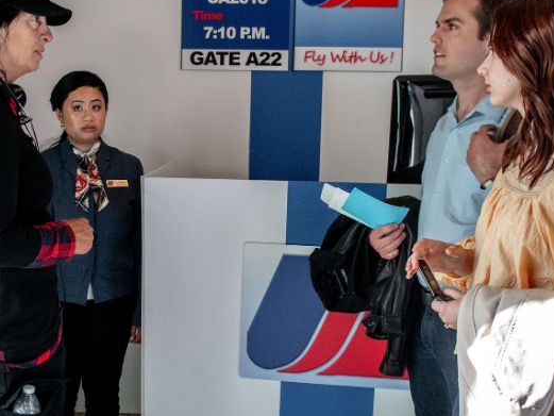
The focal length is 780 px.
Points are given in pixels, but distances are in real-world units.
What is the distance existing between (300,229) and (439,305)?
0.91 m

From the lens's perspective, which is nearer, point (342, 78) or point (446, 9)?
point (446, 9)

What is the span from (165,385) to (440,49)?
53.4 inches

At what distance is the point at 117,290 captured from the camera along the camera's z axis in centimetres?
271

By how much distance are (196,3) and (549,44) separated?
233cm

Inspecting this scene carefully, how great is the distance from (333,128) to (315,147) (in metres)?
0.12

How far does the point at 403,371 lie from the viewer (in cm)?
227

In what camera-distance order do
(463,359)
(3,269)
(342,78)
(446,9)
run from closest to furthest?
(463,359), (3,269), (446,9), (342,78)

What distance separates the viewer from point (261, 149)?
11.8ft

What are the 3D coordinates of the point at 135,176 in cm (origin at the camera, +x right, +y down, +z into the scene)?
(-51, -11, 280)

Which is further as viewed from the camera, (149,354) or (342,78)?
(342,78)

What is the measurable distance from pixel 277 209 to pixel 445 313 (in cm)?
96

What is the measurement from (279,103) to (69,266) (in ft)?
4.39

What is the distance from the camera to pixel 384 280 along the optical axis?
2.16 meters

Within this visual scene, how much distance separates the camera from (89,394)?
2783 mm

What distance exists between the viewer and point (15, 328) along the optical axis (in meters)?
1.78

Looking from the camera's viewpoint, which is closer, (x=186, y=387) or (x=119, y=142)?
(x=186, y=387)

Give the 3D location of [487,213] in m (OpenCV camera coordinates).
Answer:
(0.42, 0.01, 1.56)

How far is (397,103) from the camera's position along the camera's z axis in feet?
10.3

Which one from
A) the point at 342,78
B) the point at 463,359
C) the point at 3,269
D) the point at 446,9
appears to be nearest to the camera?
the point at 463,359

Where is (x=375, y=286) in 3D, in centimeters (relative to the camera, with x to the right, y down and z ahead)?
(27, 22, 218)

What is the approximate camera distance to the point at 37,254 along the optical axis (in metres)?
1.74

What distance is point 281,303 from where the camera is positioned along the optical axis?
245cm
